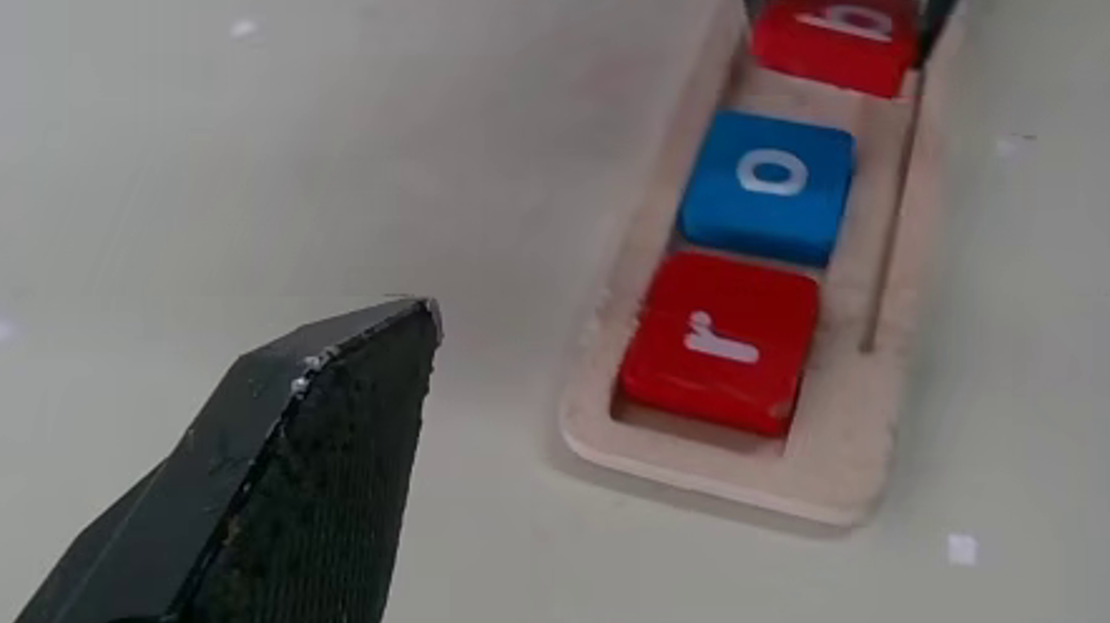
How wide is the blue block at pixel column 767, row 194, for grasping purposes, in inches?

1.2 in.

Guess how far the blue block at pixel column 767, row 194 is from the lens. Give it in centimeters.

19.3 cm.

